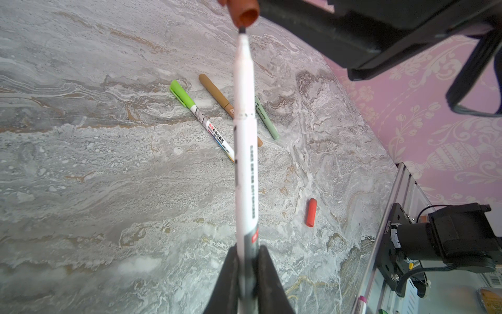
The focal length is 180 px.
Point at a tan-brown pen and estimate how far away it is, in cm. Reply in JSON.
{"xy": [216, 93], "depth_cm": 27.1}
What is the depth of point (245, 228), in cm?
7.7
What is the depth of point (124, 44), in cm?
23.5
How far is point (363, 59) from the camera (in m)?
0.085
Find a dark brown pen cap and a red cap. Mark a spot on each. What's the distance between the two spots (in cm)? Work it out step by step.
Dark brown pen cap: at (246, 12), depth ≈ 6.7 cm
Red cap: at (311, 212), depth ≈ 27.9 cm
Difference in the image plane ≈ 17.0 cm
Depth difference = 27.9 - 6.7 = 21.2 cm
Straight-line distance = √(difference in the image plane² + depth difference²) = √(17.0² + 21.2²) = 27.2 cm
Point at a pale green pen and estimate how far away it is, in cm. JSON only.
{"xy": [267, 121], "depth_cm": 30.9}
